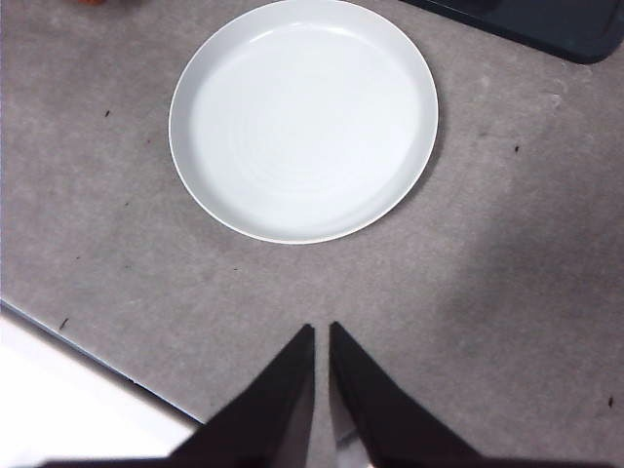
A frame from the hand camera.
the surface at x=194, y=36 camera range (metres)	0.350
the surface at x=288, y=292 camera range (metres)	0.292
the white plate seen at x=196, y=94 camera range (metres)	0.326
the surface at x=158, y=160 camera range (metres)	0.326
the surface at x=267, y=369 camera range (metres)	0.095
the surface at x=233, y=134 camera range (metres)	0.321
